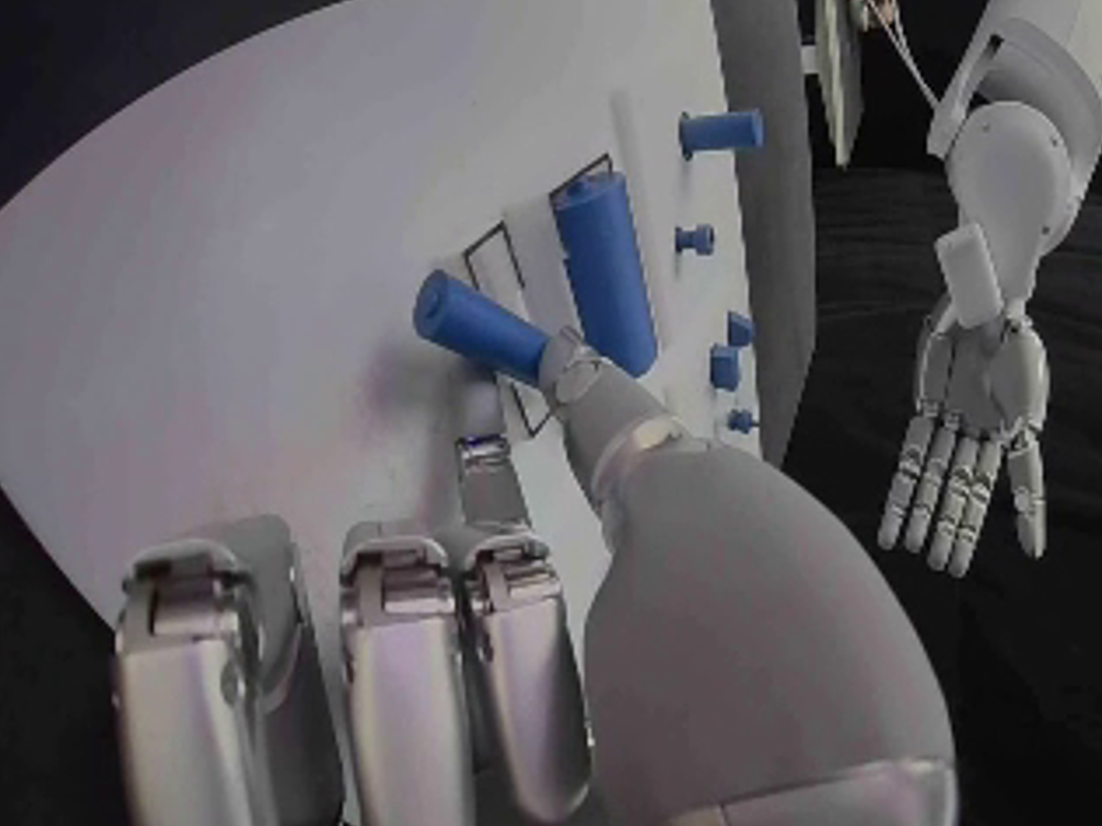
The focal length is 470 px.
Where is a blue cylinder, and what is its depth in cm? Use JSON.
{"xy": [596, 229], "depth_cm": 14.5}
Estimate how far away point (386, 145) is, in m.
0.109
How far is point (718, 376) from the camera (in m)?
0.299
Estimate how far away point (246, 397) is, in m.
0.089
